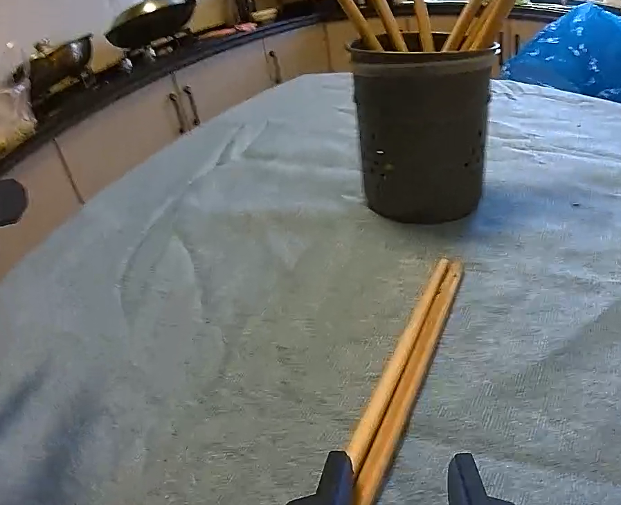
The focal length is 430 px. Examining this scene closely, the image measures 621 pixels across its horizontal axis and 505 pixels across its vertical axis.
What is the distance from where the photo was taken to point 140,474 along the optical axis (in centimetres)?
14.1

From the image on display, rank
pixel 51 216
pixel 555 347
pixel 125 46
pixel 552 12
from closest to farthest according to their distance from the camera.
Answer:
pixel 555 347 < pixel 51 216 < pixel 552 12 < pixel 125 46

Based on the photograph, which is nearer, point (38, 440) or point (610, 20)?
point (38, 440)

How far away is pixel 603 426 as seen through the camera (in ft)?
0.375

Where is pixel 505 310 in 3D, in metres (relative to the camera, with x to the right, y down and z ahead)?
(0.085, 0.023, 0.171)

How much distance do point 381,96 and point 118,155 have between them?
1.012 metres

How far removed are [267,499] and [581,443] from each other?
0.364 ft

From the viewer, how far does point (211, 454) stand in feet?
0.471

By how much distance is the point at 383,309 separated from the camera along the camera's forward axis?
18.6 cm

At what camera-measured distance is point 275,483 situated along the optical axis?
0.422ft

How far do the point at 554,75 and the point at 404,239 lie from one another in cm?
62.3

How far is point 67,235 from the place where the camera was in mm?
353

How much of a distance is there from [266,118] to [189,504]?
0.418 m

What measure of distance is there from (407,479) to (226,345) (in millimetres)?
103

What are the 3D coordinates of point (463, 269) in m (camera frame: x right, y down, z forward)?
(0.074, 0.007, 0.197)

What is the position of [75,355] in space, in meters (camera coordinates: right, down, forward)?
(-0.136, 0.048, 0.211)

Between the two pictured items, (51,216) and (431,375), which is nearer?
(431,375)

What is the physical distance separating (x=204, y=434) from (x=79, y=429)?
0.236 feet

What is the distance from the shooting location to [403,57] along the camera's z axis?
18.3 centimetres

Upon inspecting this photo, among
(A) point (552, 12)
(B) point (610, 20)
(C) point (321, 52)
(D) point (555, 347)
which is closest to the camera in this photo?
(D) point (555, 347)

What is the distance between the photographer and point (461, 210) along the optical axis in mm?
233

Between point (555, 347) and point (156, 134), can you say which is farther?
point (156, 134)

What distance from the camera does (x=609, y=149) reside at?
29.4cm
